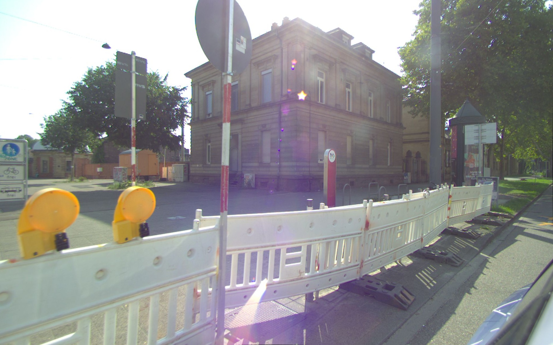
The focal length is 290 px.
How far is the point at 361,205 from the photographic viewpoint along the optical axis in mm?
10975

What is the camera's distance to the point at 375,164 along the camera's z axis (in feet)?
78.3

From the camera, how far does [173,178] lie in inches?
1094

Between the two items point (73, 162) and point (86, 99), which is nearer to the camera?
point (86, 99)

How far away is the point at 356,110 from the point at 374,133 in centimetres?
299

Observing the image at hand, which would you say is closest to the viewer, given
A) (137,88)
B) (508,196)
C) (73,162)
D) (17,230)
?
(137,88)

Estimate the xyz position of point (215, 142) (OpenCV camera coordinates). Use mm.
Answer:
(-4589, -2090, 23072)

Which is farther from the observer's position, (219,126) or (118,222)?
(219,126)

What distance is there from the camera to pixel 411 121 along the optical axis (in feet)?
113

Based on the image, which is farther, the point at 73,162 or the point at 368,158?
the point at 73,162

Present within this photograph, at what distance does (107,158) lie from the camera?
189 feet

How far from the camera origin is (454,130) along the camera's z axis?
15.7 m

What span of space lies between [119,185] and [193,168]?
7.34 m

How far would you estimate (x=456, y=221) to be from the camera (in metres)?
7.11

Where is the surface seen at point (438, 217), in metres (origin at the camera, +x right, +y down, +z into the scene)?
(3.45, 0.96, 5.93)

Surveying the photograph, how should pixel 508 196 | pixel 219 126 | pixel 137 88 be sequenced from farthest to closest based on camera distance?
pixel 219 126
pixel 508 196
pixel 137 88

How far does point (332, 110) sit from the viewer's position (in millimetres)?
19448

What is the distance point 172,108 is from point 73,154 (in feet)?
82.5

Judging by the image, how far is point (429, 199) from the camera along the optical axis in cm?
531

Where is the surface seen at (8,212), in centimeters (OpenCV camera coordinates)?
(-878, 138, 949)

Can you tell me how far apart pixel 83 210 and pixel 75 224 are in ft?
11.2

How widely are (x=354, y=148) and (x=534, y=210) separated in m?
11.3

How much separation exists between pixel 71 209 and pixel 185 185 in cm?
1239
